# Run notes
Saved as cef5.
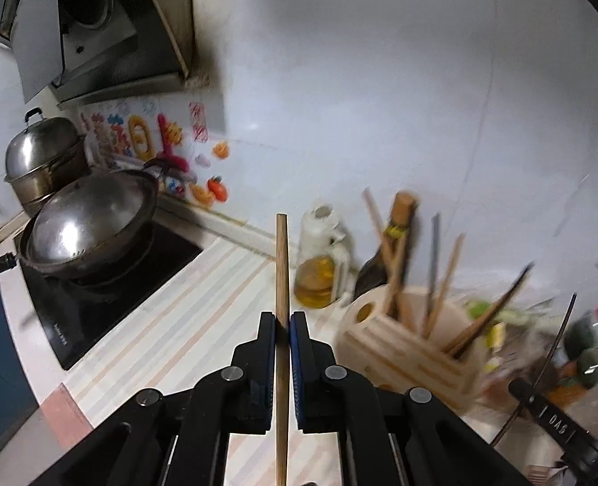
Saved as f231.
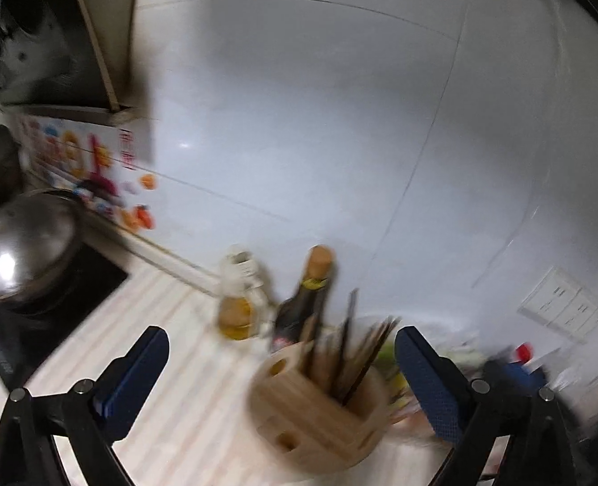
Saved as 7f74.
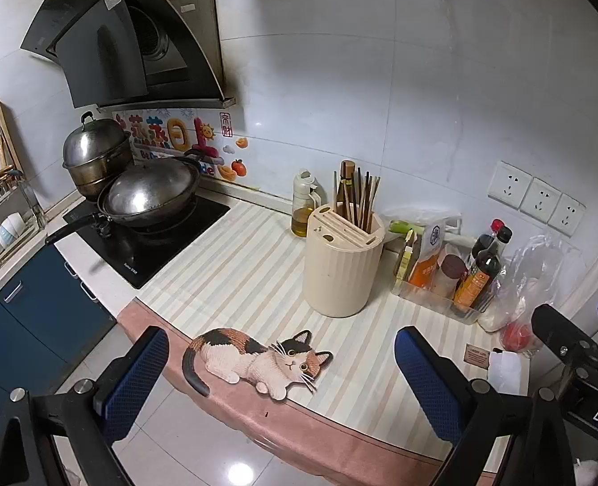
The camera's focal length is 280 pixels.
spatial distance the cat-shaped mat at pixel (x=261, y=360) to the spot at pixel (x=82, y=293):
45.8 inches
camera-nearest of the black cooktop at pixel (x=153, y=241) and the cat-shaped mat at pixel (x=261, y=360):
the cat-shaped mat
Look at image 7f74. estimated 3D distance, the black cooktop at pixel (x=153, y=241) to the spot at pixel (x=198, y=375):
18.1 inches
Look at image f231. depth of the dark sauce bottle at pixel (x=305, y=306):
15.3 inches
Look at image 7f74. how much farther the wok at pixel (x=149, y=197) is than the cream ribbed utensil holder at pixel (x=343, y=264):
8.2 inches
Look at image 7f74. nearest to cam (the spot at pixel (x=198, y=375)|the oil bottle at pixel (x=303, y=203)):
the spot at pixel (x=198, y=375)
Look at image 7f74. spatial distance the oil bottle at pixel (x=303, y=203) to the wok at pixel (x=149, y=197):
17.0 inches
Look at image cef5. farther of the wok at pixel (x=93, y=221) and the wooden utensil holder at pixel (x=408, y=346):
the wok
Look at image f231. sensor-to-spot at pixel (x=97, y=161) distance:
18.6 inches
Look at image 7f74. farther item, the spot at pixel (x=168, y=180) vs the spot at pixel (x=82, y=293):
the spot at pixel (x=82, y=293)
